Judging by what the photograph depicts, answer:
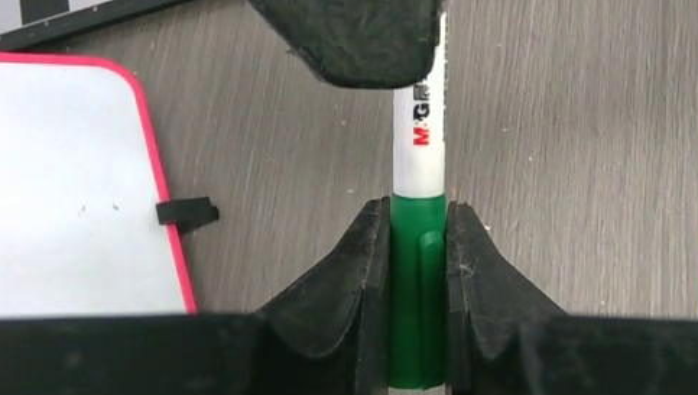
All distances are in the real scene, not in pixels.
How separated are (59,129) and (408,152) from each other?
1.014ft

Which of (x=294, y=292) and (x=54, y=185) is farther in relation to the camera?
(x=54, y=185)

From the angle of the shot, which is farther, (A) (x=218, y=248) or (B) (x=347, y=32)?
(A) (x=218, y=248)

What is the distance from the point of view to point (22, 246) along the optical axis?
0.34m

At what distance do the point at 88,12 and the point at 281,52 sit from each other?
13.4cm

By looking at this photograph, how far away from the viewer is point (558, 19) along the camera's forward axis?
380 millimetres

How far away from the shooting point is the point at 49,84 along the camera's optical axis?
0.38m

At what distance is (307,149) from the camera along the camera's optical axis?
404 millimetres

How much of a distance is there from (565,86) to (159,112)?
0.27 meters

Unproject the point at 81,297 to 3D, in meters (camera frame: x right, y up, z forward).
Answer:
(-0.137, -0.050, 0.346)

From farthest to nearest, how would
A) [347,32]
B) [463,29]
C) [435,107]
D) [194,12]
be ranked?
[194,12]
[463,29]
[435,107]
[347,32]

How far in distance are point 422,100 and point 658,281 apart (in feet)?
0.94

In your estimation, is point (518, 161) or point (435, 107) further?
point (518, 161)

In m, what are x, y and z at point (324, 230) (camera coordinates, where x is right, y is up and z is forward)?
(-0.014, -0.020, 0.392)

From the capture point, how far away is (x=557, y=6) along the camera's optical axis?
0.38 meters

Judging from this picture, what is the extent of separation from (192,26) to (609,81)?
11.07 inches

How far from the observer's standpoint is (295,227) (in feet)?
1.30

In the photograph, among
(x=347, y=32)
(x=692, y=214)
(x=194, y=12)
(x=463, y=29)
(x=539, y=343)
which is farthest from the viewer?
(x=194, y=12)

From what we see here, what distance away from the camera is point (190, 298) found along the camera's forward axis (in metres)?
0.38

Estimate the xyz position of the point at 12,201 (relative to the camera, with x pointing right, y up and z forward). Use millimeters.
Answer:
(-171, -1, 344)

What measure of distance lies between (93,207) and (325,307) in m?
0.31

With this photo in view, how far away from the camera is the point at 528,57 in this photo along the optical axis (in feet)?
1.25

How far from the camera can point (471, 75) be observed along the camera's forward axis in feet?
1.27
